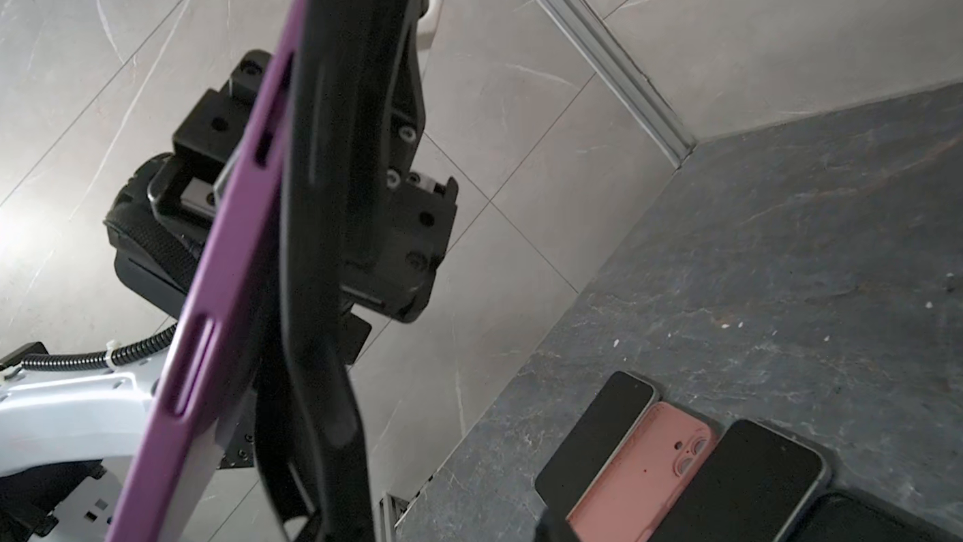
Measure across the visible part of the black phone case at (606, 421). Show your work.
Actual size ≈ 14.6 cm
Edges: (545, 502), (640, 378)
Size in pixels = √((640 − 545)² + (502 − 378)²) = 156 px
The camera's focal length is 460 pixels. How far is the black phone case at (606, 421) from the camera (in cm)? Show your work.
Depth = focal length × actual size ÷ size in pixels = 460 × 14.6 ÷ 156 = 43.1 cm
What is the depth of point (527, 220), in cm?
74.8
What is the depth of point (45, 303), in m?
0.64
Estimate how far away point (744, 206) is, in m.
0.52
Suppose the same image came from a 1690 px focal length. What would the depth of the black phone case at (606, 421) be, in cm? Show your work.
Depth = focal length × actual size ÷ size in pixels = 1690 × 14.6 ÷ 156 = 158.2 cm
